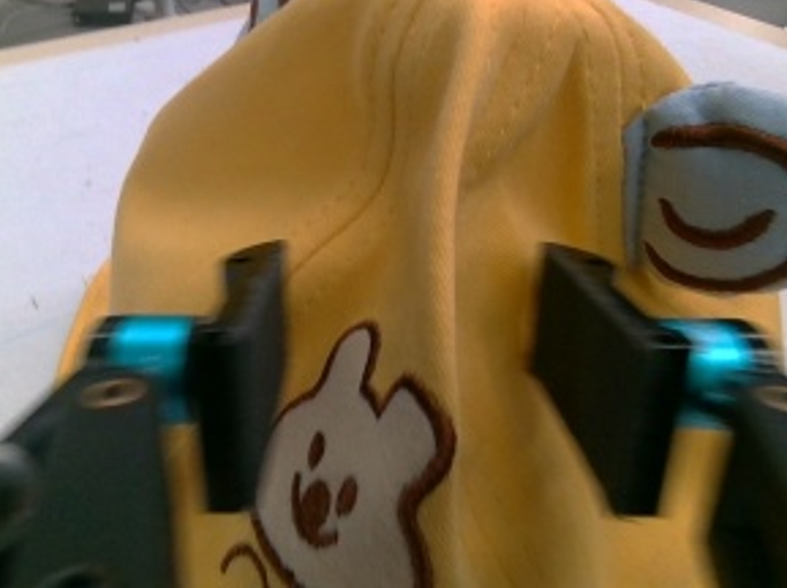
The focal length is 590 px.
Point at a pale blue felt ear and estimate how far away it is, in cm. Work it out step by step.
Location: (736, 186)
Edge pixels: (746, 88), (746, 289)
Size in the image = 289 - 88 = 201 px
Actual size: about 4.0 cm
Distance = focal length * actual size / size in the image = 590 * 4.0 / 201 = 11.7 cm
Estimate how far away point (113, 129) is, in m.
0.292
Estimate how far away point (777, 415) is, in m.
0.064
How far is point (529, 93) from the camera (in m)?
0.120
